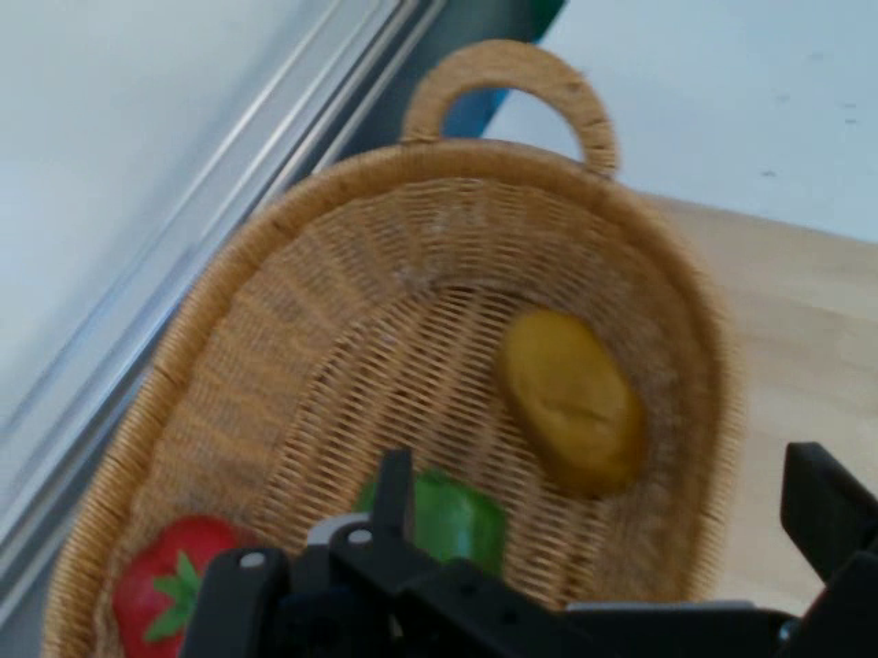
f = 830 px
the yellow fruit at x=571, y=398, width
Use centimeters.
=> 5.2 centimeters
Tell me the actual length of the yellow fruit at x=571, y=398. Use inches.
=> 3.7 inches
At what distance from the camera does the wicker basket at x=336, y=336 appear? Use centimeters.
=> 46.9 centimeters
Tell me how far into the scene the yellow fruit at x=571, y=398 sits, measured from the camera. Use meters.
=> 0.377 meters
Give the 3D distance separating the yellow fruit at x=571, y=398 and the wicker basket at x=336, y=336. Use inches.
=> 6.0 inches
